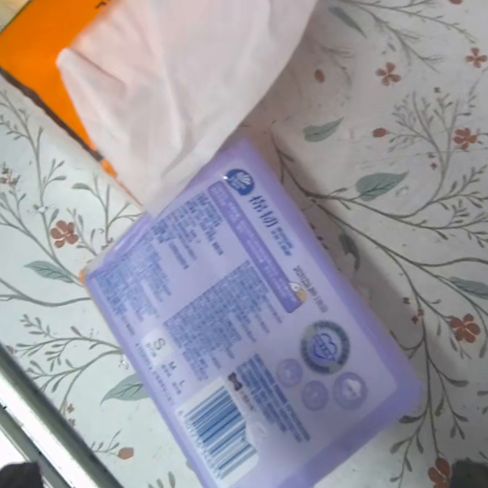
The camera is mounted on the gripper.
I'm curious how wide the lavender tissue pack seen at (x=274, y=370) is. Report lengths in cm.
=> 9.5cm
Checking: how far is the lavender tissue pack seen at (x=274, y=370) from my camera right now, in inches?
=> 7.5in
